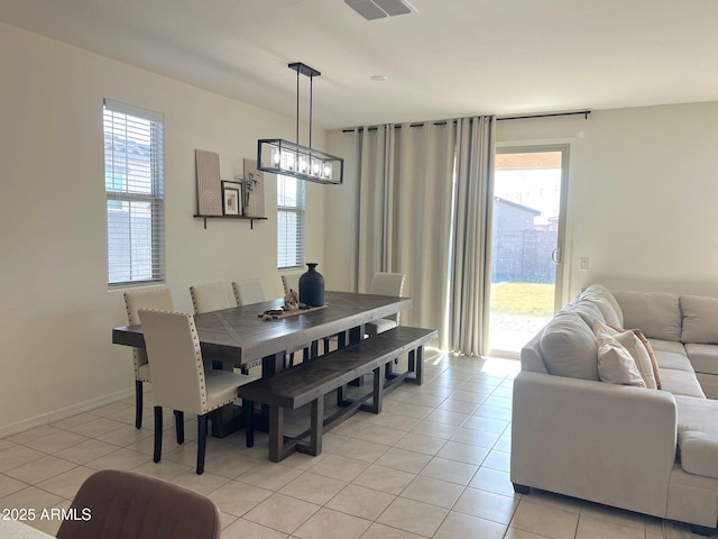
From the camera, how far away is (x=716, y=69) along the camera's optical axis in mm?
3934

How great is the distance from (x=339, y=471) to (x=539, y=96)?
3743 millimetres

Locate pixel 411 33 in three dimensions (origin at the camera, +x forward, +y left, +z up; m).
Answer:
(3.32, -0.33, 1.51)

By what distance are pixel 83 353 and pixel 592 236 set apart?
4.87 meters

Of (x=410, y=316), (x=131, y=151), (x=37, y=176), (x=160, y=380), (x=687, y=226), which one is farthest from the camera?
(x=410, y=316)

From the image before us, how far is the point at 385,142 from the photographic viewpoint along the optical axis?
6.29m

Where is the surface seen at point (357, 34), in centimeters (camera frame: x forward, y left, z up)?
(336, 1, 152)

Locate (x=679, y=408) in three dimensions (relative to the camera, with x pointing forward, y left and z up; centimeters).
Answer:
(290, -179, -77)

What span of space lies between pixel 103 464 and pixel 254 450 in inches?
34.7

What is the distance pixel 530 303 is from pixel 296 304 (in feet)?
9.64

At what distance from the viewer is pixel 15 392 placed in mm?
3541

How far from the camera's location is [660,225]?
516 centimetres

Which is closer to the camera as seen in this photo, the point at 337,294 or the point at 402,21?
the point at 402,21

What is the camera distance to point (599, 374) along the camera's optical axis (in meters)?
2.77

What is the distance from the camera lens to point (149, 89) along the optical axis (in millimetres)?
4352

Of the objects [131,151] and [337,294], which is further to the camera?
[337,294]

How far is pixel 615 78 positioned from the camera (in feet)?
13.7

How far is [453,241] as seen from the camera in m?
5.96

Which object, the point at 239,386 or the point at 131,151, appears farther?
the point at 131,151

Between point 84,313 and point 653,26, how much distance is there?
14.2 feet

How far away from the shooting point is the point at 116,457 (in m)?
3.19

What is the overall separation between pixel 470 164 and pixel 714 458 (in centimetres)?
403

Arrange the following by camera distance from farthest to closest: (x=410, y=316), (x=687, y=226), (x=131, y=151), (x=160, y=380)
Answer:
(x=410, y=316) > (x=687, y=226) > (x=131, y=151) > (x=160, y=380)
